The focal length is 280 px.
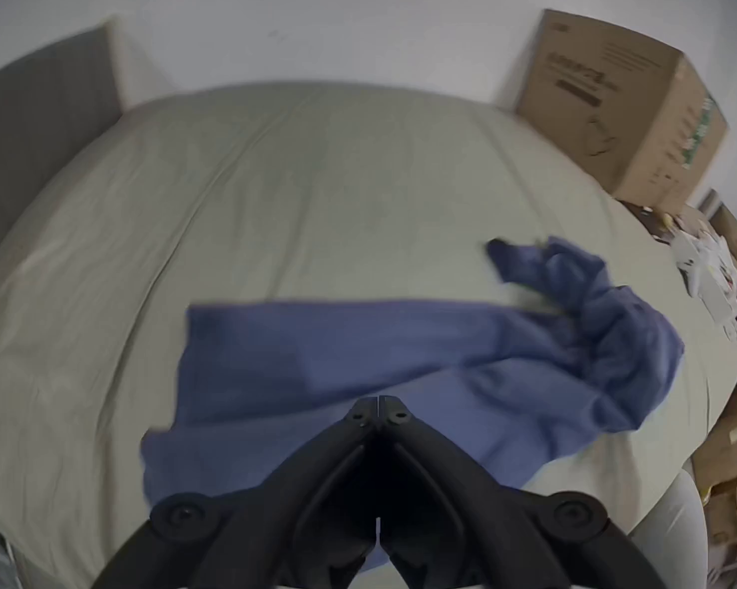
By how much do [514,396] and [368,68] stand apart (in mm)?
992

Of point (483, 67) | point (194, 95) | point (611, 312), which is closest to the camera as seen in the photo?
point (611, 312)

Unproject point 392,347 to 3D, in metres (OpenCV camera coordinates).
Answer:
(0.019, 0.043, 0.223)

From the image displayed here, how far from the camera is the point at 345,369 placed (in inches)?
8.18

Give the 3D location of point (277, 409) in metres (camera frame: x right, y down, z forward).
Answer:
(-0.063, 0.080, 0.182)

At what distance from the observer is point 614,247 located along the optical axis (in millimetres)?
383

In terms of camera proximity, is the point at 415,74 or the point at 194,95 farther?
the point at 415,74

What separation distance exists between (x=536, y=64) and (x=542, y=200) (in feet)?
2.65

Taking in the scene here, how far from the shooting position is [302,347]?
0.21 meters

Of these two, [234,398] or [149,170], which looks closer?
[234,398]

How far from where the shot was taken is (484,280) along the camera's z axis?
286mm

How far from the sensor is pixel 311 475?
0.209 ft

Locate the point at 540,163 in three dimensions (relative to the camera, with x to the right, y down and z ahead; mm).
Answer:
(406, -307, 544)

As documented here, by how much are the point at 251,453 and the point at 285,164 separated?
1.217 feet

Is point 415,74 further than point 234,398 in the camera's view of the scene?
Yes

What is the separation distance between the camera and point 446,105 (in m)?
0.71

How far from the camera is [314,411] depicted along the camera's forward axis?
183 millimetres

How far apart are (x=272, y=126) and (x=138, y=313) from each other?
427 mm

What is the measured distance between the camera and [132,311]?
8.17 inches

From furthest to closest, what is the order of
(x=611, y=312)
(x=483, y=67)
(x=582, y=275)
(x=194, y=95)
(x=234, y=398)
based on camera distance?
(x=483, y=67)
(x=194, y=95)
(x=582, y=275)
(x=611, y=312)
(x=234, y=398)

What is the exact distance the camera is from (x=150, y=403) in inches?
6.54

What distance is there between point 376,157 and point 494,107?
0.81m

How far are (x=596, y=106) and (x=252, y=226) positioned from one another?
95.3 centimetres
